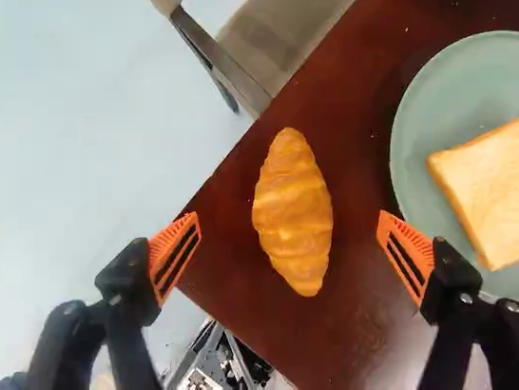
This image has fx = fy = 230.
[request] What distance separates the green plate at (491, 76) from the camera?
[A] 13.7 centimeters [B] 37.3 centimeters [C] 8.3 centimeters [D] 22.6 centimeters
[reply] [D] 22.6 centimeters
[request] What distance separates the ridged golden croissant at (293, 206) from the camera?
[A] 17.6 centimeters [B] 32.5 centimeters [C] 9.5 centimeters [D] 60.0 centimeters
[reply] [A] 17.6 centimeters
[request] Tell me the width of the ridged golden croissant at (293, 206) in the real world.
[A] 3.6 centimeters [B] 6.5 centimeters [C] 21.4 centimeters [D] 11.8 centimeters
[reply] [B] 6.5 centimeters
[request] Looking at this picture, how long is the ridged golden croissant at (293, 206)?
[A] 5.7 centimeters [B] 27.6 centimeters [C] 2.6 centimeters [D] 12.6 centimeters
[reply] [D] 12.6 centimeters
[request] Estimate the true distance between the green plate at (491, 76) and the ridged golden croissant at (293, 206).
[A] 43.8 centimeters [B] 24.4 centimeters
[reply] [B] 24.4 centimeters
